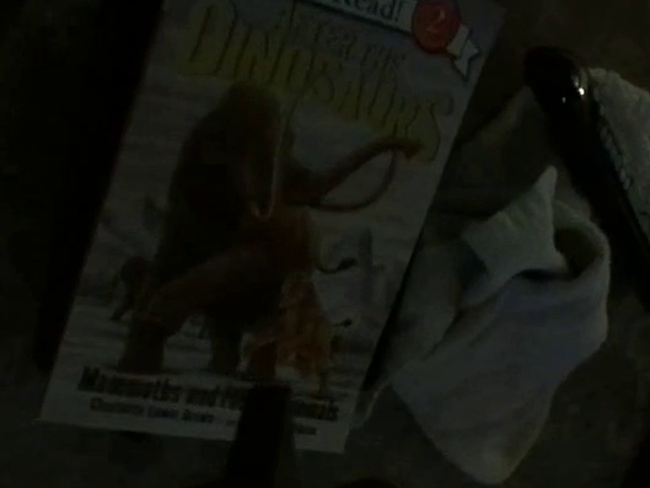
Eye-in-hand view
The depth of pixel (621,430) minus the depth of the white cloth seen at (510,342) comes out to 15.3 cm.
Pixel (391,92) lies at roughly 40.1 cm from the camera.
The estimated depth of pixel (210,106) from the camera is 36.0 cm.
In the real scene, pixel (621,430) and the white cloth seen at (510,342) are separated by 20.9 cm, point to point.
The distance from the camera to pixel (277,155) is 38.0 cm.
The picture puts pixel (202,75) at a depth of 35.4 cm.
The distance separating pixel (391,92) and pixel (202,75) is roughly 8.9 cm.
